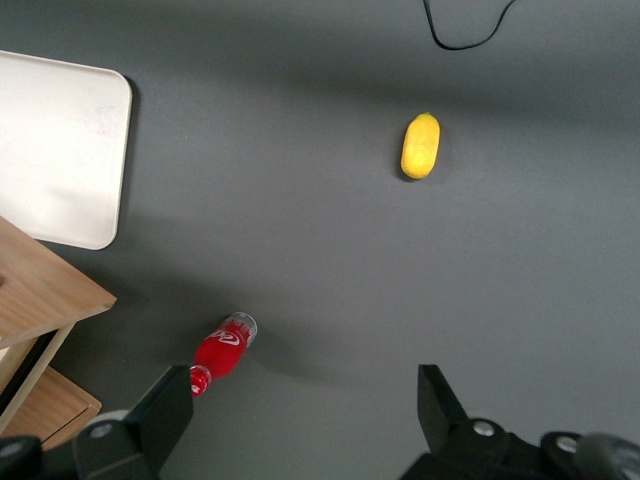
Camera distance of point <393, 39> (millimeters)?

About 546mm from the camera.

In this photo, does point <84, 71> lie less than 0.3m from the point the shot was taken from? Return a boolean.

false

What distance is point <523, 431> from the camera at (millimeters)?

601mm.

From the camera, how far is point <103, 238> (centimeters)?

It's about 59.5cm away.

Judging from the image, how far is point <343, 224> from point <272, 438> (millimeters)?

They're about 365mm apart.

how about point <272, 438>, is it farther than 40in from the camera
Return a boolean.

false

